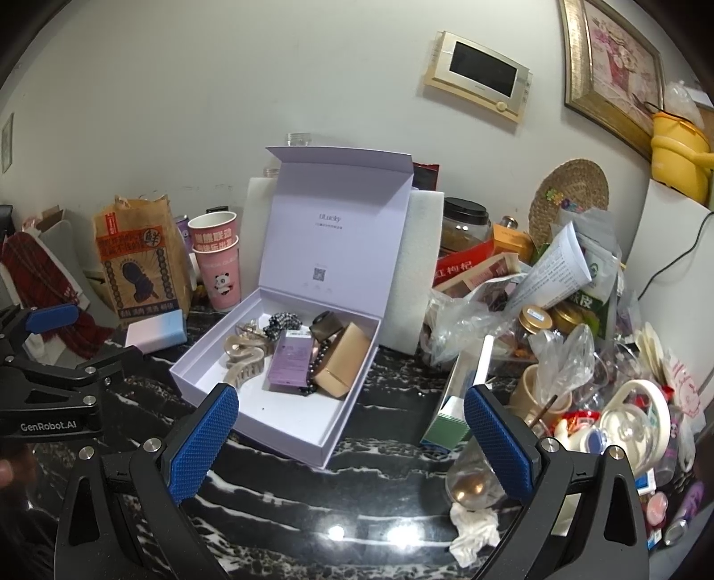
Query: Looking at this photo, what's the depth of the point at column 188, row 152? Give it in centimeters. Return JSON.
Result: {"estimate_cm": 55.6}
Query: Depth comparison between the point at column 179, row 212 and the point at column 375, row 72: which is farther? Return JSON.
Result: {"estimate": "point at column 179, row 212"}
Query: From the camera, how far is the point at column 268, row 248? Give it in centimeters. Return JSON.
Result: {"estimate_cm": 44.8}
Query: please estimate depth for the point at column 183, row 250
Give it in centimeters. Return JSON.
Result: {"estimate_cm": 46.5}
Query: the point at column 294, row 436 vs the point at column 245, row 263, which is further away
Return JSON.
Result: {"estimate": "point at column 245, row 263"}
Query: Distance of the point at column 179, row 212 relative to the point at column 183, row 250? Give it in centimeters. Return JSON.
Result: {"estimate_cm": 29.9}
